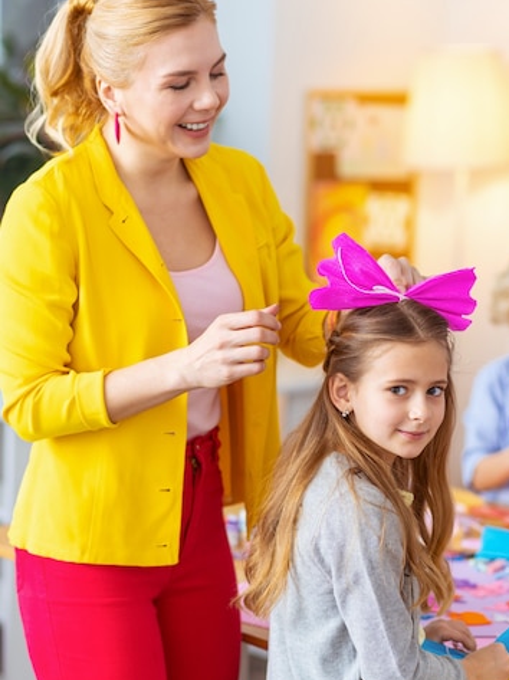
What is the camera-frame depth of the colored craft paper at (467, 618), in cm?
226.5
